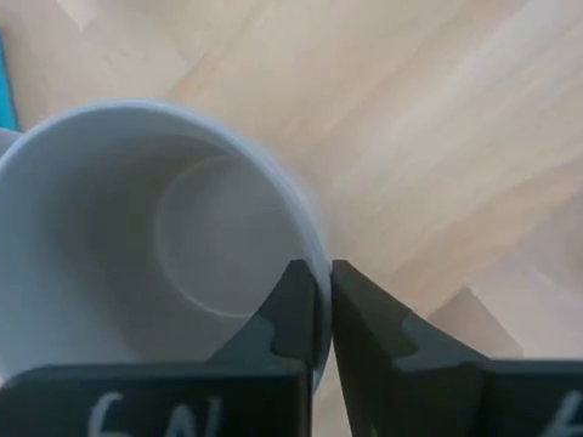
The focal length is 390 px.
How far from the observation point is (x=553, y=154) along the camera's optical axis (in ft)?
0.65

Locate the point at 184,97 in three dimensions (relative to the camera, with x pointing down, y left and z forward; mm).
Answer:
(-73, 65, 236)

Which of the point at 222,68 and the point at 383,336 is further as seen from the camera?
the point at 222,68

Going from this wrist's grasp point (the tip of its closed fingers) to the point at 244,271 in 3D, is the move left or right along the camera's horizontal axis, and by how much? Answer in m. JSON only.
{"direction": "left", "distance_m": 0.029}

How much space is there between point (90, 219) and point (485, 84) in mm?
196

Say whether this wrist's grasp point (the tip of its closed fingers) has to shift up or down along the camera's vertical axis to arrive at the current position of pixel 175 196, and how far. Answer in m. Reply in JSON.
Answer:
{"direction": "up", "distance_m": 0.029}

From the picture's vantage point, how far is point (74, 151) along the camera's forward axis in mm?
118

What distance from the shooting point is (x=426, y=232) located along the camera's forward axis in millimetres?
209

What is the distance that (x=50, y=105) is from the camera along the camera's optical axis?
302 millimetres

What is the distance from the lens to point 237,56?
0.751 ft

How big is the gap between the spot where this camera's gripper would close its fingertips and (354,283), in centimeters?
2.2

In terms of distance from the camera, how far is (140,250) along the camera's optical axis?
0.546 ft

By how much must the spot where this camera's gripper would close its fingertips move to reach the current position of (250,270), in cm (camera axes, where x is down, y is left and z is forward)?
(0.5, 2.6, 7.1)

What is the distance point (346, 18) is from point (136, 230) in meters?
0.16

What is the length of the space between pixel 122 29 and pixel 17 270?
0.775 feet

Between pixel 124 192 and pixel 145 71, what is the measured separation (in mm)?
173

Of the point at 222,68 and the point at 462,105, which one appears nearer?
the point at 462,105

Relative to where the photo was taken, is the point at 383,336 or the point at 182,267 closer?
the point at 383,336

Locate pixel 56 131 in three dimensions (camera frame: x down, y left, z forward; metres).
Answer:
(-0.024, 0.065, 0.106)

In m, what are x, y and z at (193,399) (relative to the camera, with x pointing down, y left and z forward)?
(0.016, 0.009, 0.034)

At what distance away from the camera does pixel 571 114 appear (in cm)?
19.7

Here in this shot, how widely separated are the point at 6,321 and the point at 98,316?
3.1 centimetres

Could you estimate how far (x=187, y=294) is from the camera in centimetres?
17.9

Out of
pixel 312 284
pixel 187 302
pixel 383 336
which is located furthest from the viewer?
pixel 187 302

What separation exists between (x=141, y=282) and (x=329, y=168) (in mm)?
115

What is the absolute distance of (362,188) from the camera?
21.6 centimetres

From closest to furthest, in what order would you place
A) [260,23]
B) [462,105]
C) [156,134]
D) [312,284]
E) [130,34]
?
1. [312,284]
2. [156,134]
3. [462,105]
4. [260,23]
5. [130,34]
